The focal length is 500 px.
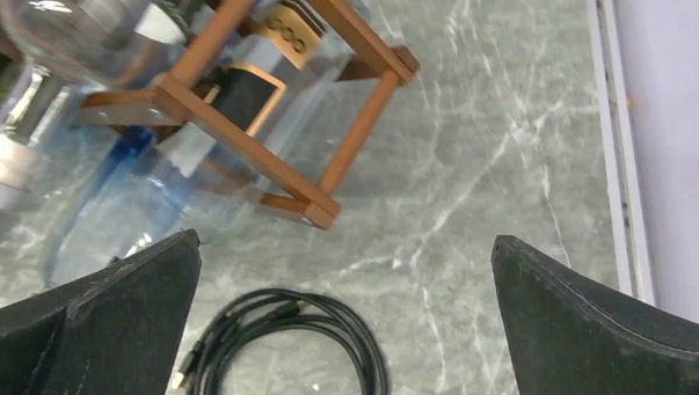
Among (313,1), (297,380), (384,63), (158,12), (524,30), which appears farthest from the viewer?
(524,30)

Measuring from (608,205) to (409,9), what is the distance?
11.22 inches

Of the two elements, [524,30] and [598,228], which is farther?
[524,30]

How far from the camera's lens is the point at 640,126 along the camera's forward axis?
0.509 meters

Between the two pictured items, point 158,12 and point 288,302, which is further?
point 288,302

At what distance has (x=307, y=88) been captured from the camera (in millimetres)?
337

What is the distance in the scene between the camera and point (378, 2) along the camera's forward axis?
1.776 ft

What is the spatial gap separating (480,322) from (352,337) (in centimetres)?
11.0

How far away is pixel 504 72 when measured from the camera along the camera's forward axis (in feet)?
1.668

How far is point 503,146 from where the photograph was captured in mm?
482

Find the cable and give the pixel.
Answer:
(286, 378)

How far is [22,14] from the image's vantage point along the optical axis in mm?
255

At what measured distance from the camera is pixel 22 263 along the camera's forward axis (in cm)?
46.1

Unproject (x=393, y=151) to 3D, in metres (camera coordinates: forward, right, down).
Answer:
(0.484, 0.043, -0.045)

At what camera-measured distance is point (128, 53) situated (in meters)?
0.270

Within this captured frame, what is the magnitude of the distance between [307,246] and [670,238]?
13.06 inches

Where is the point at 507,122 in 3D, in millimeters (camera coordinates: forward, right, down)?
(491, 156, -75)

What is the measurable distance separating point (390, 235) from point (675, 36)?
1.075ft
